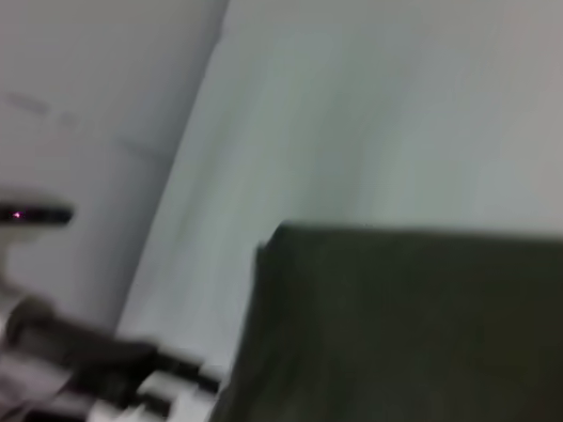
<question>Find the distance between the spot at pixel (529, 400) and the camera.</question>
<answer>11.9 in</answer>
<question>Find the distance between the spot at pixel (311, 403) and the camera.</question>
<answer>17.0 in</answer>
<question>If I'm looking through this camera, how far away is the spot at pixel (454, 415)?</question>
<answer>13.1 in</answer>
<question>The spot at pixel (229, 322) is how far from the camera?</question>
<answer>24.8 in</answer>
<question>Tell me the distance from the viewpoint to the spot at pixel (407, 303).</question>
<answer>15.3 in</answer>
